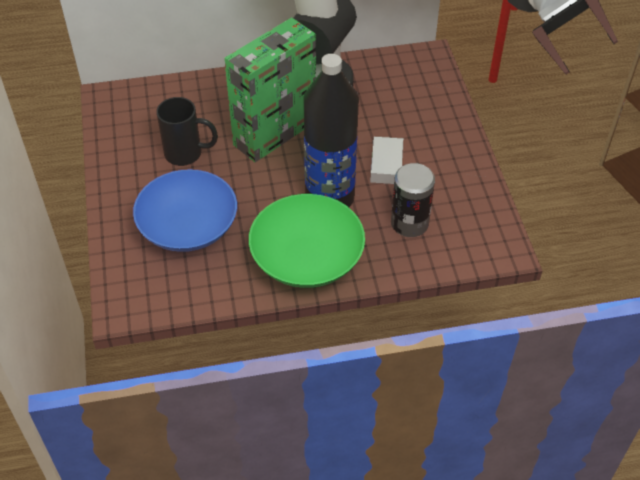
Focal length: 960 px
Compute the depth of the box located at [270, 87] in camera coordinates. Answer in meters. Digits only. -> 1.66
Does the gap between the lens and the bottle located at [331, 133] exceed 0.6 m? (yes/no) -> yes
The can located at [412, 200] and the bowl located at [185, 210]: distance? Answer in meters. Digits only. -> 0.40
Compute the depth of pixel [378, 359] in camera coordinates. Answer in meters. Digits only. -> 1.06
